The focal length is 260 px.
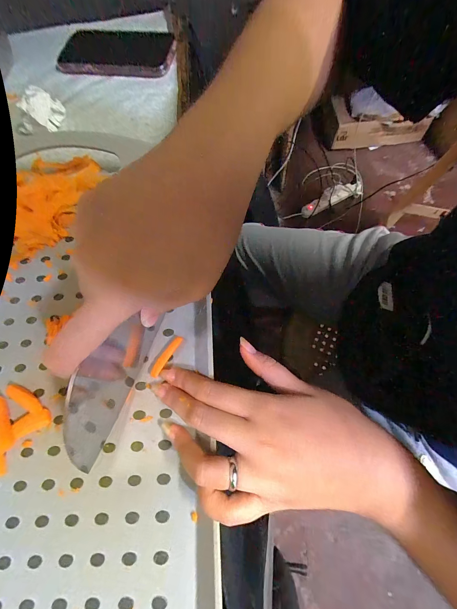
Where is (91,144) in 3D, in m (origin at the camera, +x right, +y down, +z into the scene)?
(-0.138, -0.162, 0.260)

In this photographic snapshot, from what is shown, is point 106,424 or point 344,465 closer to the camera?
point 344,465

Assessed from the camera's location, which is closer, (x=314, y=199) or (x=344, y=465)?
(x=344, y=465)

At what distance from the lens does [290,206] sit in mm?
1170

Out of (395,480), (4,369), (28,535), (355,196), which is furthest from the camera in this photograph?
(355,196)

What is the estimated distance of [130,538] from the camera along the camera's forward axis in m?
0.168

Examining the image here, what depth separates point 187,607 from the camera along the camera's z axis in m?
0.154

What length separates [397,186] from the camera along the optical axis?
1123 millimetres

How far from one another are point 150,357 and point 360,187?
1267 mm

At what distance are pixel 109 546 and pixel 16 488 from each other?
0.261 feet

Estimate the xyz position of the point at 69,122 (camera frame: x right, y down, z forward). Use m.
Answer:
(-0.205, -0.234, 0.332)

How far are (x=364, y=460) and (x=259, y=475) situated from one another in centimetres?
6.3

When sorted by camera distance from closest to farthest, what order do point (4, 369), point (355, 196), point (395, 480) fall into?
1. point (395, 480)
2. point (4, 369)
3. point (355, 196)

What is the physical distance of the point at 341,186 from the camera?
1105mm

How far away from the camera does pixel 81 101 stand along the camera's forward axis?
0.339 metres

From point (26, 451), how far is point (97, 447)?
55 millimetres

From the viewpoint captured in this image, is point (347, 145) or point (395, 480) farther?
point (347, 145)

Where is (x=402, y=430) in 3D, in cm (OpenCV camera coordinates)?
(22.8, 16.5, 33.7)

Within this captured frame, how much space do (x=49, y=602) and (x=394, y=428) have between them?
37.8 centimetres

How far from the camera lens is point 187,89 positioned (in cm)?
33.8

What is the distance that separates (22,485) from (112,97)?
1.383 ft

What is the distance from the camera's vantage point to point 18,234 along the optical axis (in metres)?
0.253

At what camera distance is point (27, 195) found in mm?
255
